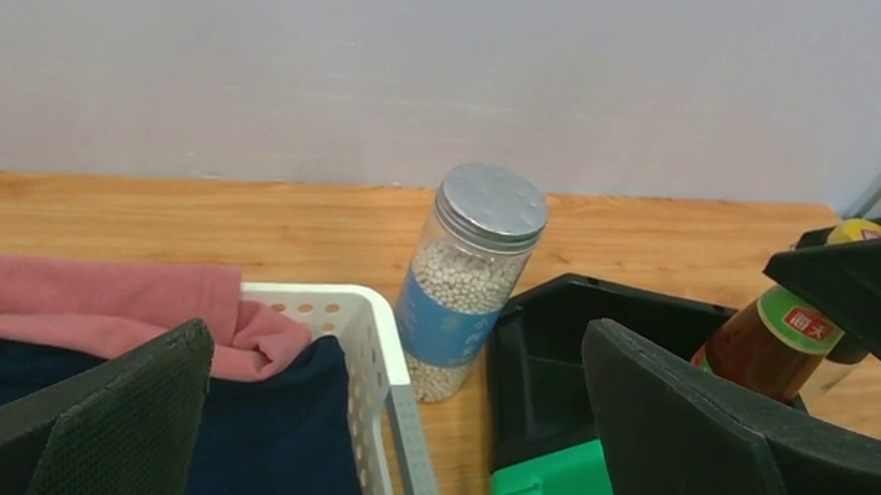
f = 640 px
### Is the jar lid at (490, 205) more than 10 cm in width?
Nope

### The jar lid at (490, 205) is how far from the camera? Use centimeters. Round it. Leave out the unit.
32

